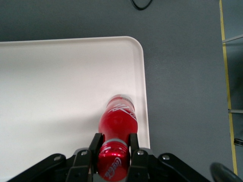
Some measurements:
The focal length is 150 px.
The range from the camera to the bottle at pixel (116, 127) is 154 mm.
The range from the camera to the surface at (15, 95) is 275 mm.
The range from the camera to the surface at (55, 47) is 277 mm.
